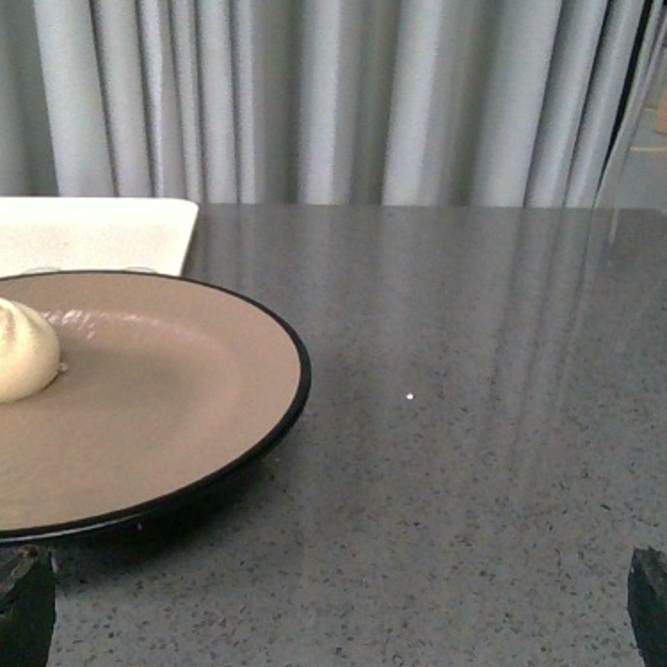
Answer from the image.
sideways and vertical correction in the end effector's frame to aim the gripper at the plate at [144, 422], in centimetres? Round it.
left by 6 centimetres; down by 9 centimetres
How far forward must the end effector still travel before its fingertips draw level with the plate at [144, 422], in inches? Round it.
7 inches
